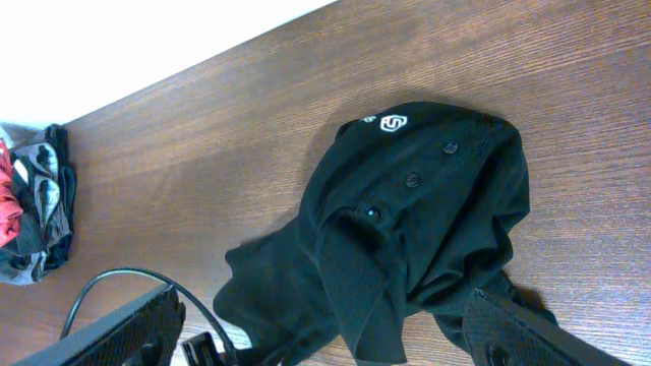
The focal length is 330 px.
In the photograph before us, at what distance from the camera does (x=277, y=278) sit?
1.225 ft

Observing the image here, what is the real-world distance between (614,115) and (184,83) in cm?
51.9

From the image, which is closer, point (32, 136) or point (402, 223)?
point (402, 223)

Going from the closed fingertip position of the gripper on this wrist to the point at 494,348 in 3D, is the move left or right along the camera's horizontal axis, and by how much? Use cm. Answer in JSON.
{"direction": "right", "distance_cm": 4.3}

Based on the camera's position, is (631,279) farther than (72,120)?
No

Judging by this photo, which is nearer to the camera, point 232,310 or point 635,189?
point 635,189

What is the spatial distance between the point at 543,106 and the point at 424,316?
8.36 inches

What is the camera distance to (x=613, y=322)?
0.24m

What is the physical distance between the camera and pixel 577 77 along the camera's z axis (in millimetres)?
265

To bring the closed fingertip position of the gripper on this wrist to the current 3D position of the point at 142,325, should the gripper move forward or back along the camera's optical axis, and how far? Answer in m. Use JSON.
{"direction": "back", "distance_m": 0.020}

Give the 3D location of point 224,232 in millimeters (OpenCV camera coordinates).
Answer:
(-131, 67, 441)

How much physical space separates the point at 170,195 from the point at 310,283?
0.922ft

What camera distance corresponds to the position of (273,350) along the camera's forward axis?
0.34 meters

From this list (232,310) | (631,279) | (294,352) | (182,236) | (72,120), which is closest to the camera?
(631,279)

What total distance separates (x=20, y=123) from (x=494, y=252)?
881 millimetres

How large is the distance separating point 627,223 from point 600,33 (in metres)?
0.15

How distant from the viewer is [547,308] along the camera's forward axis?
0.857 feet

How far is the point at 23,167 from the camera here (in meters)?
0.61

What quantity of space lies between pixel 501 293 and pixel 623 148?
14.3 cm

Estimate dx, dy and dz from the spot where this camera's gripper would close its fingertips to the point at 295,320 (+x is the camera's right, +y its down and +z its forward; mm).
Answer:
(-29, 115, 260)

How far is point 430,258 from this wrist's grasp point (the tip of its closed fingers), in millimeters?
187

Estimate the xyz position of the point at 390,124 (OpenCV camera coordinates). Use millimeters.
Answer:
(57, -49, 281)

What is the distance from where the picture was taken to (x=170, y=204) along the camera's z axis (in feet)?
1.65

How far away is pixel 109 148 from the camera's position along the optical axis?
60.0cm

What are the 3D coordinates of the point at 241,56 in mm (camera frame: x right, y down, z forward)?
(-112, -173, 453)

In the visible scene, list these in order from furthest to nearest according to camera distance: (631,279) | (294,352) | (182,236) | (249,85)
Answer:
(182,236), (249,85), (294,352), (631,279)

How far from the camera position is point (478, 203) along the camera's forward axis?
25.4 cm
